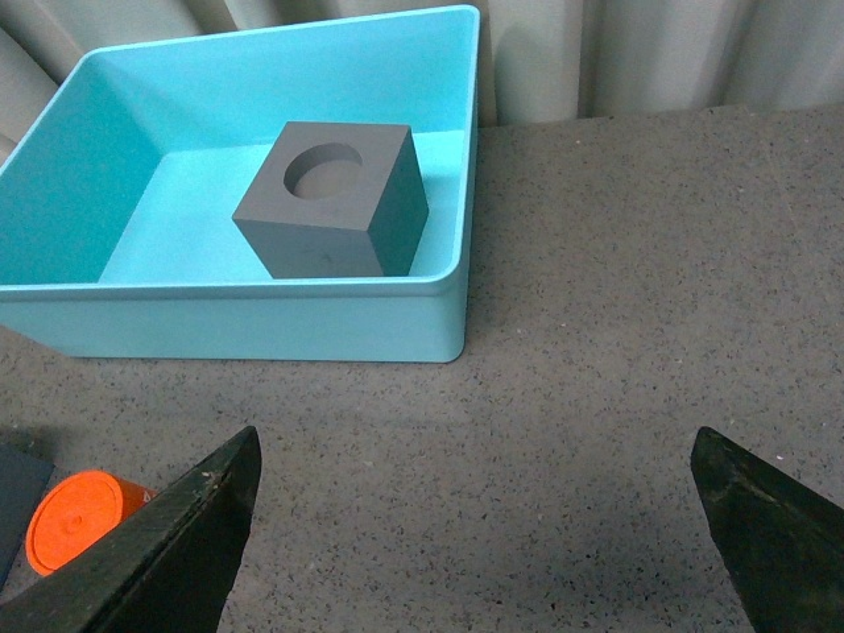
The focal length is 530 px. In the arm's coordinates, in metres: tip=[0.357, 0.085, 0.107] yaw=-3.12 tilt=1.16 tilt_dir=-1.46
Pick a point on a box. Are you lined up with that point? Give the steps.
Box: at (127, 260)
Spot straight below the gripper: (517, 600)
Offset right in the picture ~ -0.290 m
Offset up in the picture ~ 0.250 m
Picture right, in the arm's axes = (cos(yaw), sin(yaw)) = (cos(-3.12), sin(-3.12)) = (-1.000, -0.022)
Picture up, in the arm's axes = (-sin(yaw), cos(yaw)) = (0.022, -1.000)
Move = offset right * picture right + offset up * picture up = -0.290 * (-1.000, -0.022) + 0.250 * (0.022, -1.000) = (0.295, -0.244) m
Goal = tip + move = (0.357, 0.085) + (0.295, -0.244) = (0.652, -0.159) m
Length of the move = sqrt(0.295**2 + (-0.244)**2) = 0.383 m
Lined up (within 0.02 m)? 0.383 >= 0.02, so no
